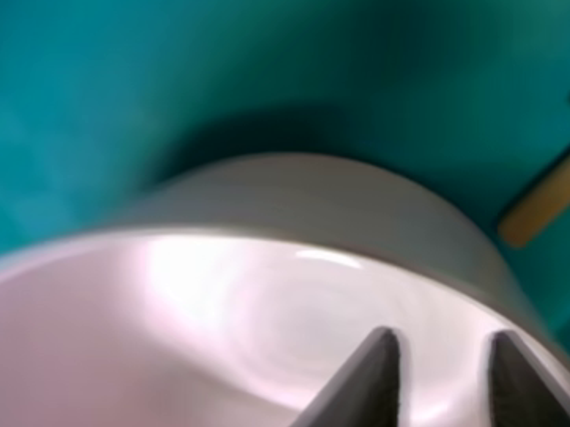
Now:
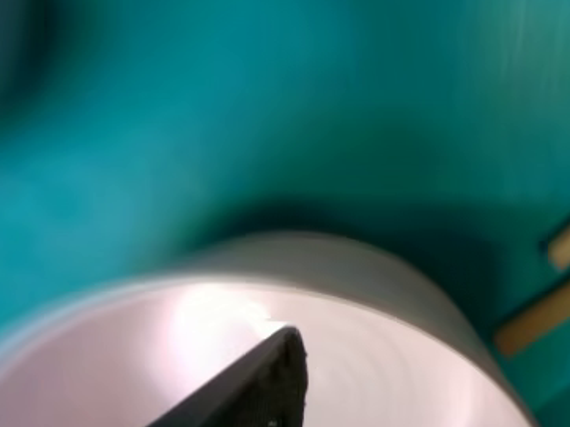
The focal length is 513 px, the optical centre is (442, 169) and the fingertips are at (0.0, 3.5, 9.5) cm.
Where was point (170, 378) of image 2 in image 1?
[157, 317]
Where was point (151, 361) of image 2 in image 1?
[133, 302]
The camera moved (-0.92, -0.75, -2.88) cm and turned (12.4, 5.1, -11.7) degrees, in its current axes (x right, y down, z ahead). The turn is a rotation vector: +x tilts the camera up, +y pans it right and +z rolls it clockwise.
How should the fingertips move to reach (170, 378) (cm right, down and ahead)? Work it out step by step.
In image 1: (157, 317)
Lens distortion: small
Without the rotation = (157, 317) rotated by (-12.4, -5.1, 11.7) degrees = (26, 382)
Parallax in x = 26 - 170 = -144 px
Pixels from centre = 26 - 442 = -416 px
Depth = (focal length * move right - pixels from centre * move ahead) / parallax = (513 * (-0.92) - (-416) * (-2.88)) / (-144) = (-471.96 - 1198.08) / (-144) = -1670.04 / (-144) = 11.6 cm
Right of the camera = (x - centre x) * depth / focal length = (170 - 442) * 11.6 / 513 = -6.2 cm
Down from the camera = (y - centre y) * depth / focal length = (378 - 169) * 11.6 / 513 = 4.7 cm
Offset = (right, down, depth) - fingertips = (-6.2, 4.7, 11.6) - (0.0, 3.5, 9.5) = (-6.2, 1.2, 2.1) cm
Between the fingers? no
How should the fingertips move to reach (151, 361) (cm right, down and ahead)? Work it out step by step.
In image 1: (133, 302)
Lens distortion: small
Without the rotation = (133, 302) rotated by (-12.4, -5.1, 11.7) degrees = (5, 359)
Parallax in x = 5 - 151 = -146 px
Pixels from centre = 5 - 442 = -437 px
Depth = (focal length * move right - pixels from centre * move ahead) / parallax = (513 * (-0.92) - (-437) * (-2.88)) / (-146) = (-471.96 - 1258.56) / (-146) = -1730.52 / (-146) = 11.9 cm
Right of the camera = (x - centre x) * depth / focal length = (151 - 442) * 11.9 / 513 = -6.8 cm
Down from the camera = (y - centre y) * depth / focal length = (361 - 169) * 11.9 / 513 = 4.5 cm
Offset = (right, down, depth) - fingertips = (-6.8, 4.5, 11.9) - (0.0, 3.5, 9.5) = (-6.8, 1.0, 2.4) cm
Between the fingers? no
